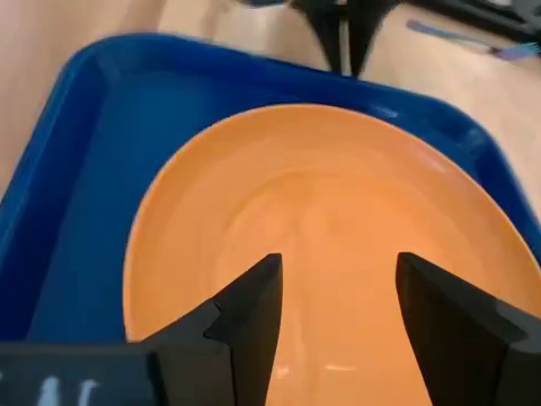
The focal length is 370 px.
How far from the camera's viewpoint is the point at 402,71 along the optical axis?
15.25 inches

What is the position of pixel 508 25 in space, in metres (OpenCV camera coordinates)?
(0.362, -0.270, 0.521)

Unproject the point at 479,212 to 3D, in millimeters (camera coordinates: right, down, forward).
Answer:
(141, 6, 233)

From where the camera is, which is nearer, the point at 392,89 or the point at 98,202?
the point at 98,202

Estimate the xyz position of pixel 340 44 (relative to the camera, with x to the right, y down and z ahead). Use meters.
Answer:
(0.062, -0.137, 0.312)

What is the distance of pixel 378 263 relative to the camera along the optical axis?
8.84 inches

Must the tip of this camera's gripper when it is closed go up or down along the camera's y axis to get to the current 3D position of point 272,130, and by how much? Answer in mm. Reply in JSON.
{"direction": "up", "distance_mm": 66}

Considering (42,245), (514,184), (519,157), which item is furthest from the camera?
(519,157)

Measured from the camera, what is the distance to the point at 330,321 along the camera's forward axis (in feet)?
0.646

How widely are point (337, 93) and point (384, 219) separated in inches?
5.02

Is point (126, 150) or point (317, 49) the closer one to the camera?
point (126, 150)

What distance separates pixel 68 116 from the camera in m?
0.216

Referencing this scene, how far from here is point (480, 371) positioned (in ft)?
0.199

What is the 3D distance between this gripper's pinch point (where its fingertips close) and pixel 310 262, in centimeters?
10.8

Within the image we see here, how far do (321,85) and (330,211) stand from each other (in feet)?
0.412

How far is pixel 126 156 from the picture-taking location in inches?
9.18

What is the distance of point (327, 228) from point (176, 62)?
0.173 meters

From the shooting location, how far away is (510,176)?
298mm

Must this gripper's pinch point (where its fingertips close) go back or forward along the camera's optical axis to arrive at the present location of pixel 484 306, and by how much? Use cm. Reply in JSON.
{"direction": "back", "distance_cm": 4.1}

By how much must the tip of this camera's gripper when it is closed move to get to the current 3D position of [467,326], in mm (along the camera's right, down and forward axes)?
(16, 4, -43)

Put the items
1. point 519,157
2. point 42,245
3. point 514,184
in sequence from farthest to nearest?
point 519,157 > point 514,184 > point 42,245

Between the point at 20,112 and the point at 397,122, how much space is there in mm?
285

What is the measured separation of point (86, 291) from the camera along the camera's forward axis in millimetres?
181

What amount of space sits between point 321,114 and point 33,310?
193 millimetres

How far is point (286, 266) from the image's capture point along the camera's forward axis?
0.685 ft

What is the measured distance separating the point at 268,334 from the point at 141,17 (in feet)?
1.037

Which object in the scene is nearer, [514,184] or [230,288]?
[230,288]
